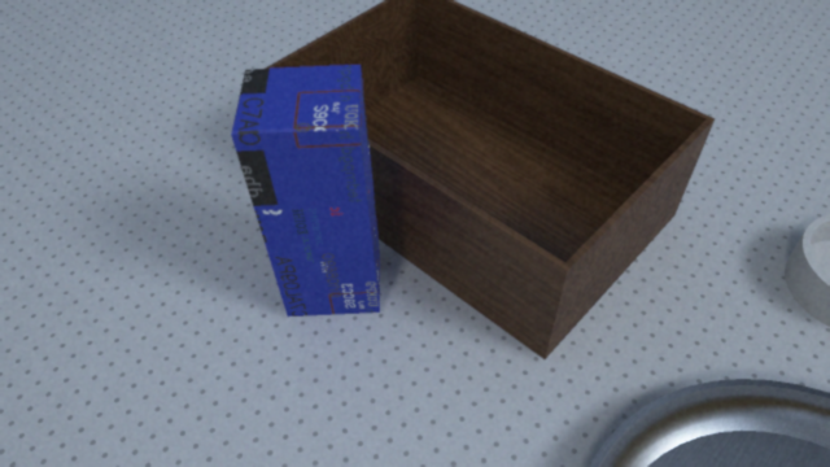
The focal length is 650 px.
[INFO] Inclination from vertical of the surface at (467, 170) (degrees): 90 deg
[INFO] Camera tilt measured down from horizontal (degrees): 49 deg
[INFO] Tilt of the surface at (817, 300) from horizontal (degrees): 89 deg
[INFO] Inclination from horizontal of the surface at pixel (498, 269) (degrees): 90 deg
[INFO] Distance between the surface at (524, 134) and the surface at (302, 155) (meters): 0.18 metres
